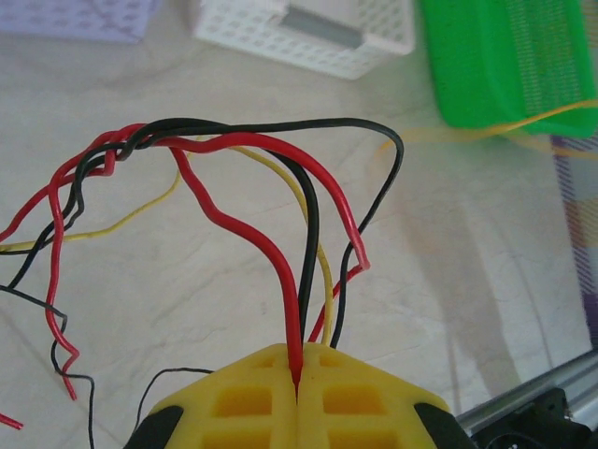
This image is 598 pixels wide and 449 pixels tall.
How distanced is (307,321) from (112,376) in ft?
0.553

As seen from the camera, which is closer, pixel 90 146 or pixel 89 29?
pixel 90 146

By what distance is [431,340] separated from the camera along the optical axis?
1.393 feet

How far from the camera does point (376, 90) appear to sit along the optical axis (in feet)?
1.451

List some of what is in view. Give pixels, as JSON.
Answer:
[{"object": "red cable", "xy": [277, 254]}]

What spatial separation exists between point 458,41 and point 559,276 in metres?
0.413

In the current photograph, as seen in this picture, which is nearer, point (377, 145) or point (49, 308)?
point (49, 308)

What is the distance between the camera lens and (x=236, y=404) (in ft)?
0.235

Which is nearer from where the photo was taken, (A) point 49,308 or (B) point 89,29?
(A) point 49,308

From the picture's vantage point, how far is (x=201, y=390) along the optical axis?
0.223 feet

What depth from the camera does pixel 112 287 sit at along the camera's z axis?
272 millimetres

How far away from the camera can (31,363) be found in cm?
24.1

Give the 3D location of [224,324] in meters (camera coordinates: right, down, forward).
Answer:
(-0.058, 0.083, 0.309)

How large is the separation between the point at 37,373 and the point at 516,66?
0.732 m

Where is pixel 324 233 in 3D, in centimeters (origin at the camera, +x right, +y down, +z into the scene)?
(3.1, 0.8, 37.4)

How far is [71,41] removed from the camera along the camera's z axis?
282 millimetres

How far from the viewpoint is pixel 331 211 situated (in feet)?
1.252

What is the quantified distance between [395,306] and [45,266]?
33.0cm
